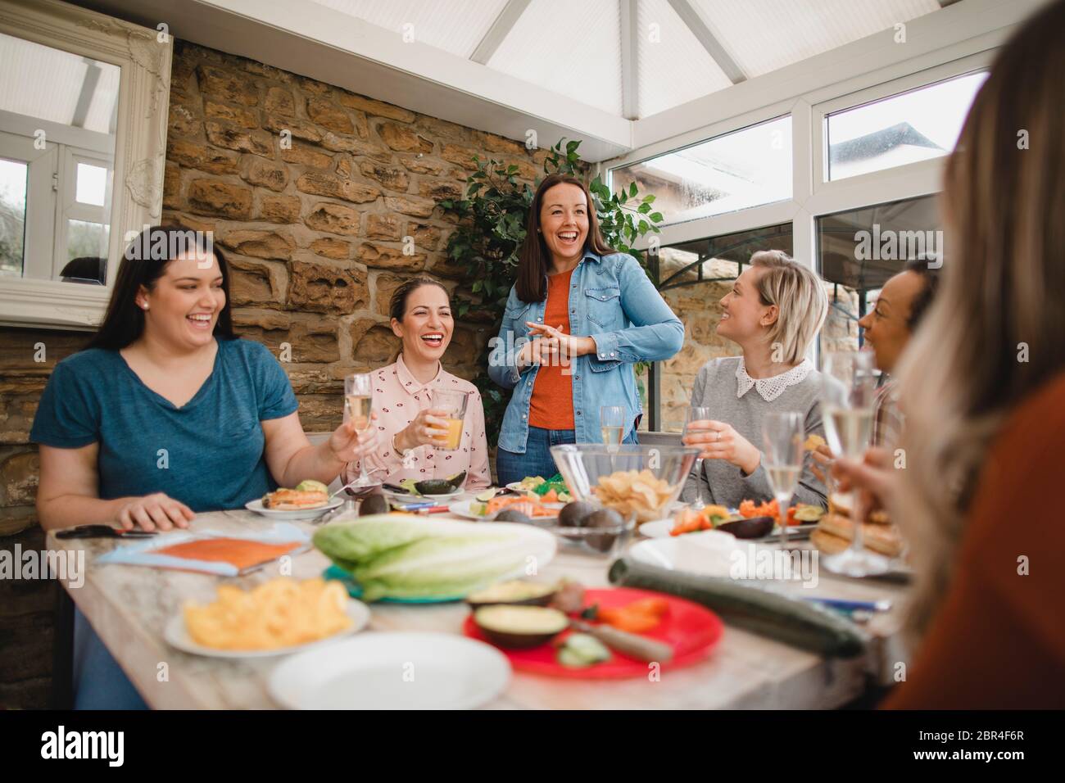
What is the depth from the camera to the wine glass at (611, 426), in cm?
161.8
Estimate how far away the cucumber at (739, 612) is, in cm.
73.5
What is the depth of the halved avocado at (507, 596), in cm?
75.0
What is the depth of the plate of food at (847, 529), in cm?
105.2
